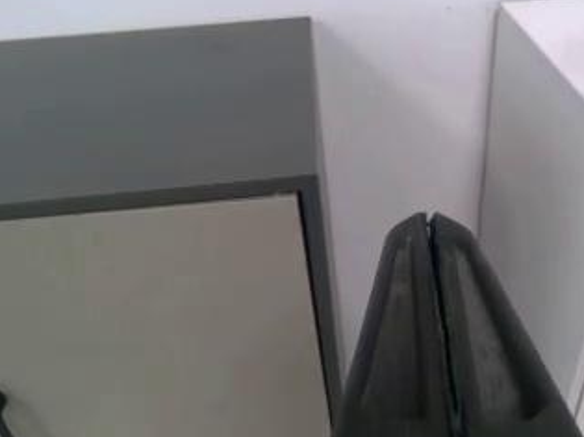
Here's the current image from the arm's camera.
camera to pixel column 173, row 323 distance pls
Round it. 14 in
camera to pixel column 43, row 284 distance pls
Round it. 14 in
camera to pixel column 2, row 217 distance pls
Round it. 13 in
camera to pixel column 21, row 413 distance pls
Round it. 17 in
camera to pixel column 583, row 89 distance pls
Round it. 14 in
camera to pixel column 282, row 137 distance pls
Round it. 14 in
